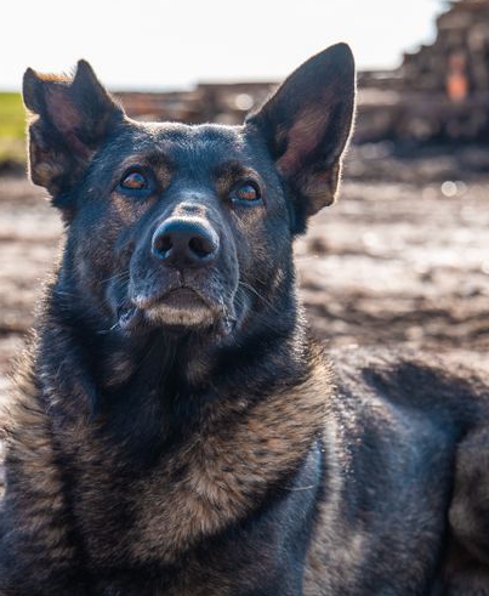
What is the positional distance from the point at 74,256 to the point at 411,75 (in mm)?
23055

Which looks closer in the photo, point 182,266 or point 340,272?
point 182,266

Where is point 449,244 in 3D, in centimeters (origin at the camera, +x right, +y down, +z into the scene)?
(205, -53, 1320)

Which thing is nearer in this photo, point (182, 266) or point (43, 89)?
point (182, 266)

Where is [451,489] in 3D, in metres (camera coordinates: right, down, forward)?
(0.75, 0.69, 4.75)

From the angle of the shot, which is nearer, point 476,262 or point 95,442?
point 95,442

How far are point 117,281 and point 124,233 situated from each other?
0.17m

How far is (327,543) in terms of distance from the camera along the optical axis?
14.2ft

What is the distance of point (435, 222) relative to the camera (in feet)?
48.2

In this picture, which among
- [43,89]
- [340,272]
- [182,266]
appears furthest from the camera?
[340,272]

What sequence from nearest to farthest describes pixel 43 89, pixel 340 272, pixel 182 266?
1. pixel 182 266
2. pixel 43 89
3. pixel 340 272

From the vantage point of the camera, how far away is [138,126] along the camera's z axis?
14.5ft

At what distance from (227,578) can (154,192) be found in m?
1.24

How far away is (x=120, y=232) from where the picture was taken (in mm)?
4095

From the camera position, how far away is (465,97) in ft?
78.3

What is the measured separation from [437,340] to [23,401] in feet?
17.8

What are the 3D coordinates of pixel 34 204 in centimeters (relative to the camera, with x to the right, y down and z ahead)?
(-265, -118, 1651)

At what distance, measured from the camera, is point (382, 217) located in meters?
15.1

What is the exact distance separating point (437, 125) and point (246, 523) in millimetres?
20879

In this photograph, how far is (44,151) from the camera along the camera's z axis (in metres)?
4.45

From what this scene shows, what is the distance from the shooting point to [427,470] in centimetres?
470

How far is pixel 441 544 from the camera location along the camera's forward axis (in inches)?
186

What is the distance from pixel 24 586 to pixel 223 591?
588 millimetres
